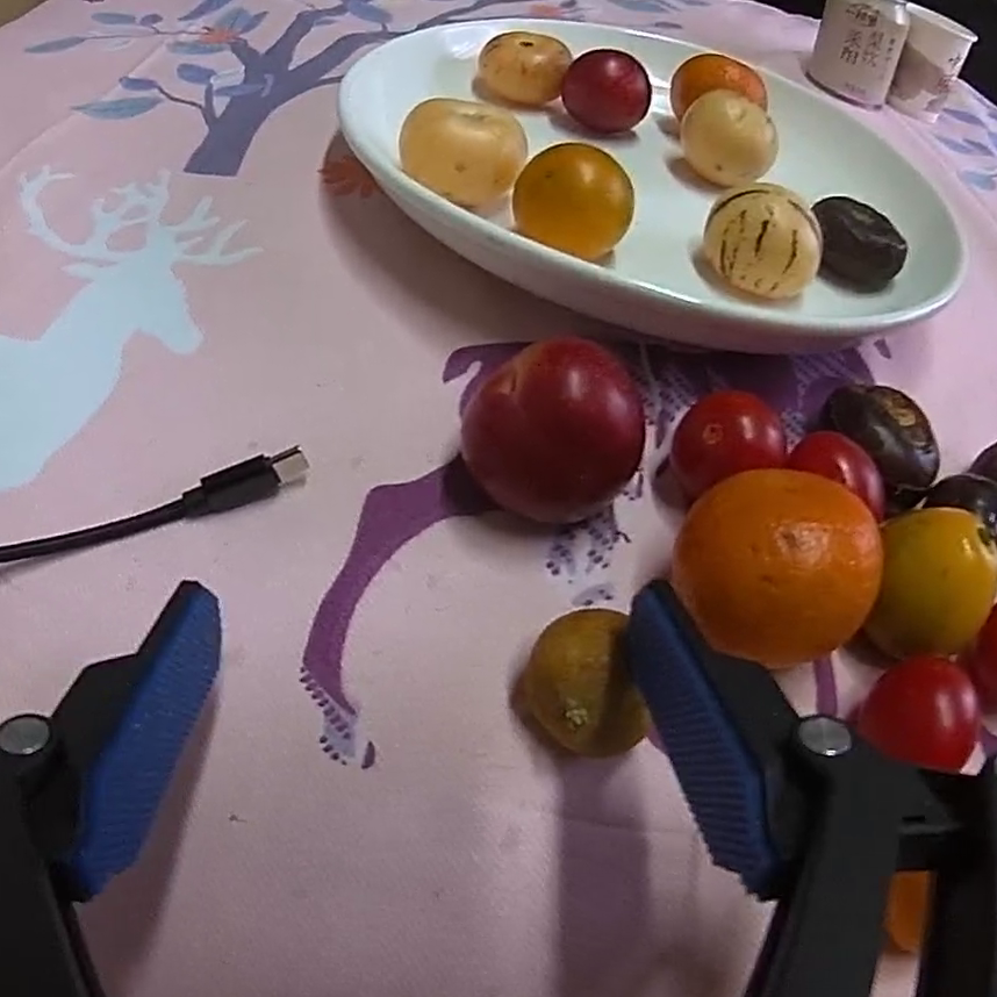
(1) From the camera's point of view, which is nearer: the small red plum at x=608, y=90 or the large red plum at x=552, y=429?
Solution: the large red plum
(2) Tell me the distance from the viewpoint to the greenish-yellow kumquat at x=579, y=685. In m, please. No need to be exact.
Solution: 0.12 m
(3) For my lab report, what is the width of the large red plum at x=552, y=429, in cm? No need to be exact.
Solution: 4 cm
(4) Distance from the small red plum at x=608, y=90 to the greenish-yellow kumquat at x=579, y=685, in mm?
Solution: 247 mm
